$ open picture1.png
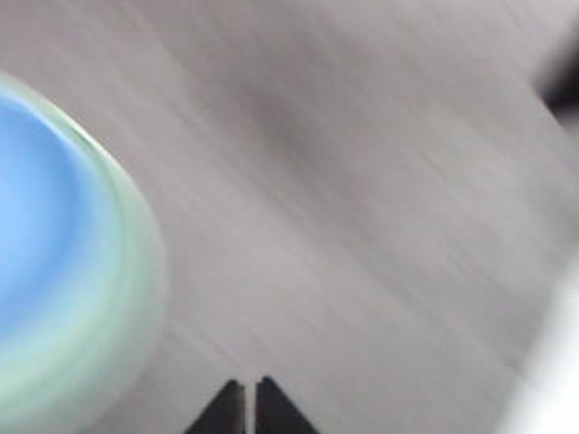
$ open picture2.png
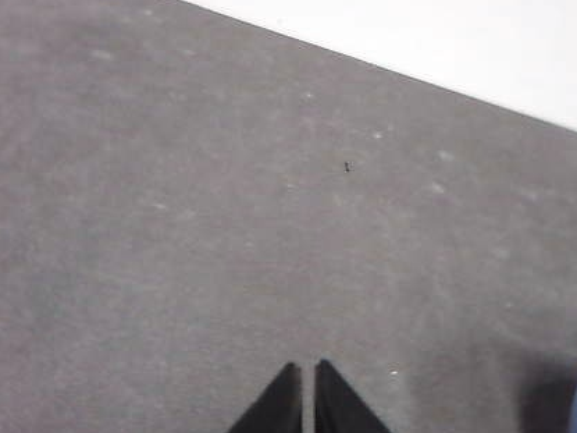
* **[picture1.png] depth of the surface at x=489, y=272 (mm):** 493
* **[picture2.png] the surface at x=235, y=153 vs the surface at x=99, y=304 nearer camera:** surface at x=99, y=304
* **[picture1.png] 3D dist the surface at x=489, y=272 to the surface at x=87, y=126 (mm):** 276
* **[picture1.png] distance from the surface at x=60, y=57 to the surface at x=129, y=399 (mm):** 226
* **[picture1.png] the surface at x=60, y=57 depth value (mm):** 449
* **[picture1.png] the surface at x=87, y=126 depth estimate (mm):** 424
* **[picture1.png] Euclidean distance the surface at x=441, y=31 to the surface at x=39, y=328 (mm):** 479
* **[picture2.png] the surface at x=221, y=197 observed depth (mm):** 386
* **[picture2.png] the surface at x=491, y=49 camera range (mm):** 682
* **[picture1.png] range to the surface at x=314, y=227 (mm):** 452
